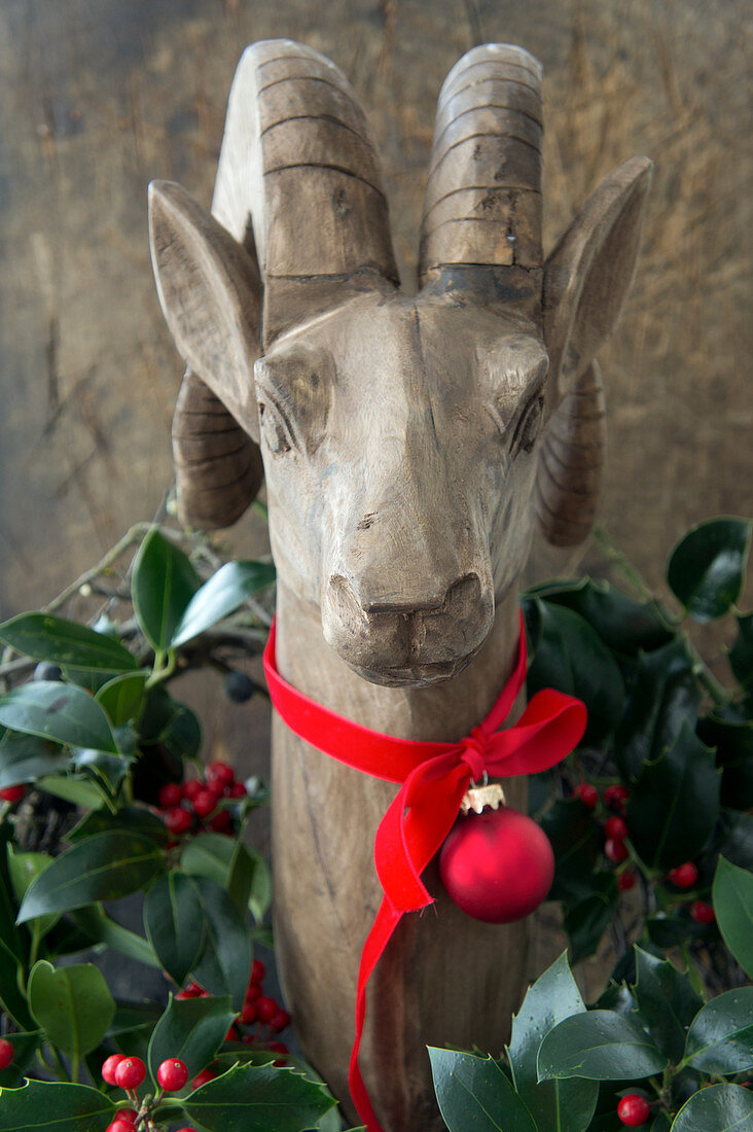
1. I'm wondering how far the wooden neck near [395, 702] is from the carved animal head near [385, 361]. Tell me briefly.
The distance is about 11.6 cm.
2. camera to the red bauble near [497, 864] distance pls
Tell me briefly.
I'd estimate 43.0 cm.
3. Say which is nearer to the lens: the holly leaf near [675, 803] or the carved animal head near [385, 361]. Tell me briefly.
Going with the carved animal head.
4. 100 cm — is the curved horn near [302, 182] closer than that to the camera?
Yes
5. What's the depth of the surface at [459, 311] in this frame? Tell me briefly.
I'd estimate 41.6 cm.
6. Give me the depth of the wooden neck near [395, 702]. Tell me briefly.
The wooden neck near [395, 702] sits about 43.9 cm away.
